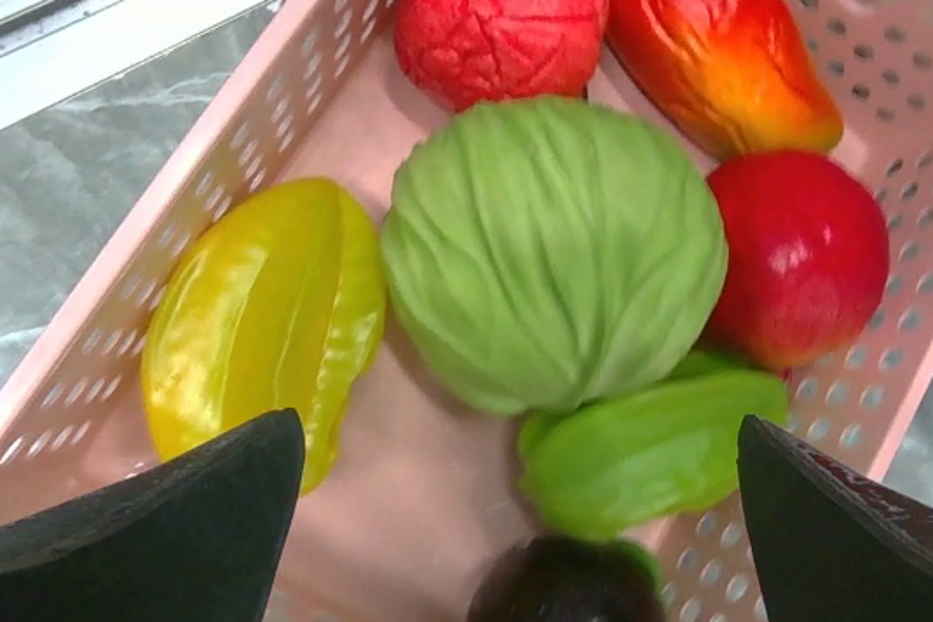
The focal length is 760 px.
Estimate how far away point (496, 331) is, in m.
0.192
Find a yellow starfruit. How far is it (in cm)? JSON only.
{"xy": [260, 324], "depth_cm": 20.1}
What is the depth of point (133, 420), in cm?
23.2
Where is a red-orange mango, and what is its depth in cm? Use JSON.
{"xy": [712, 33], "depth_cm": 25.0}
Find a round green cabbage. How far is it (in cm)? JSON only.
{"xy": [553, 253], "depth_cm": 18.3}
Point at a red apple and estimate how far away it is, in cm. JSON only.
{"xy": [799, 256], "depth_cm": 23.3}
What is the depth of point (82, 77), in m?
0.243
